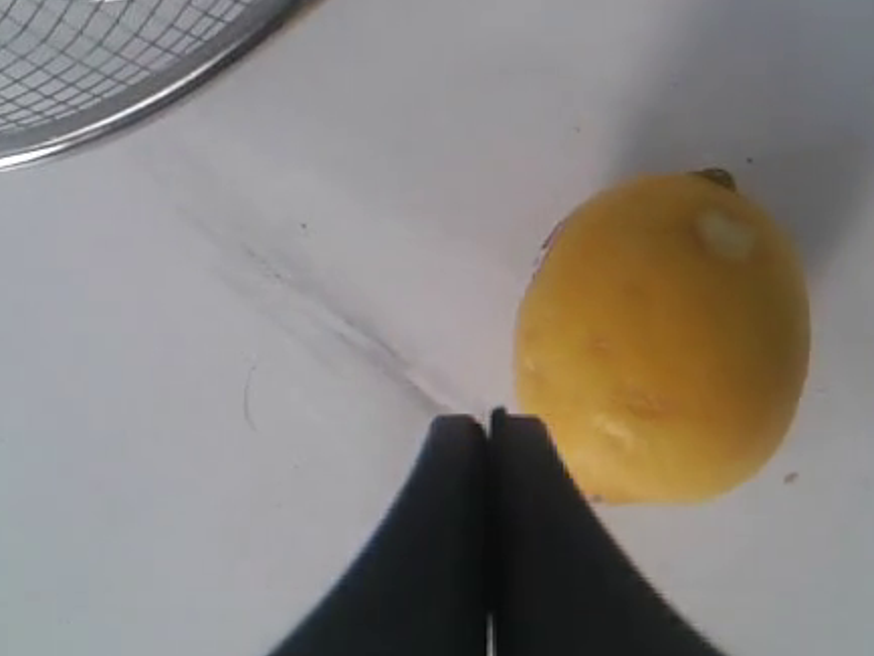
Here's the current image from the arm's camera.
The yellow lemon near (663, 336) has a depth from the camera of 17.4 cm.
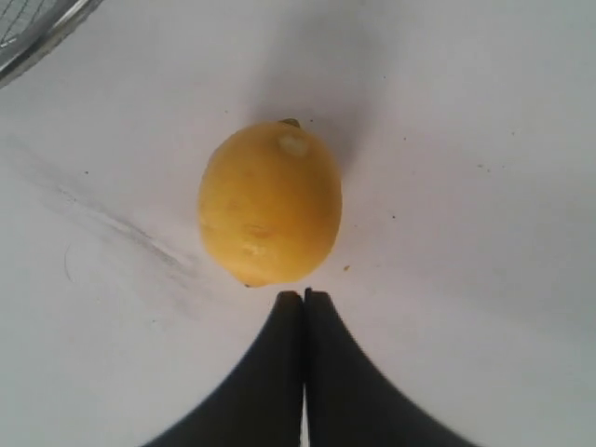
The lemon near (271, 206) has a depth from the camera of 15.8 cm.
